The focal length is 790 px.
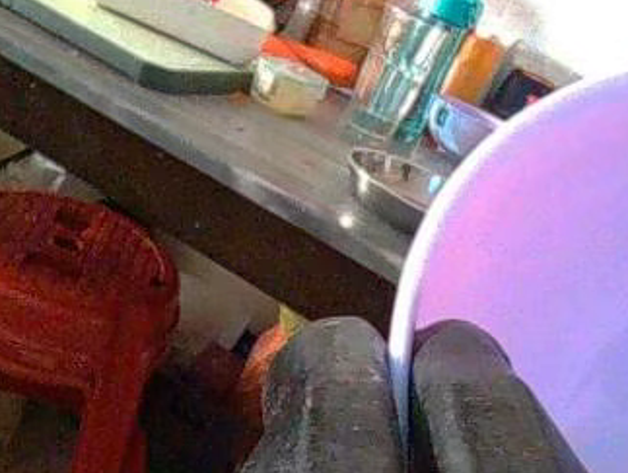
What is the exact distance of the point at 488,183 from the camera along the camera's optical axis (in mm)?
110

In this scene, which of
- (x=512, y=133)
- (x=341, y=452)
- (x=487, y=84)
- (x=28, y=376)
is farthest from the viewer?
(x=487, y=84)

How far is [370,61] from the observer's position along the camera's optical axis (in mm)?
922

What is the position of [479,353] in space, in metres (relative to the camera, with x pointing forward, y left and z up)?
(0.082, -0.017, -0.012)

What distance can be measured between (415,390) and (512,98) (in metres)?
1.12

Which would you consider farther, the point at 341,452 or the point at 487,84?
the point at 487,84

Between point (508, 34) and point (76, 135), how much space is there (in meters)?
0.72

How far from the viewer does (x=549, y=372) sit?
0.443 feet

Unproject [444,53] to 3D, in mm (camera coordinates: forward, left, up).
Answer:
(981, -158, 221)

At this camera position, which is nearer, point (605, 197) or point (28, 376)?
point (605, 197)

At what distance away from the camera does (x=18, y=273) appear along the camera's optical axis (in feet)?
2.80

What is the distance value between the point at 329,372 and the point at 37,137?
714 millimetres

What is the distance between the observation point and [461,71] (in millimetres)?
1141

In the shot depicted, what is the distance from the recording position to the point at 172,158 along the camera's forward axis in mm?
659

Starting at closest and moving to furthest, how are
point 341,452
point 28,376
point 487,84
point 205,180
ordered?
1. point 341,452
2. point 205,180
3. point 28,376
4. point 487,84

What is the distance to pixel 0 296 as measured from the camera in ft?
2.74

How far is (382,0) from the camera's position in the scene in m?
1.18

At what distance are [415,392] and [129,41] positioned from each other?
737 mm

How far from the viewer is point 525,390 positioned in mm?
75

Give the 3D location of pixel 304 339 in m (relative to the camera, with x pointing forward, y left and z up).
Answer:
(0.088, 0.001, -0.012)

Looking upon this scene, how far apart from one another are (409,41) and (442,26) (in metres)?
0.09

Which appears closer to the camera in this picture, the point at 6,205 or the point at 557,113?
the point at 557,113
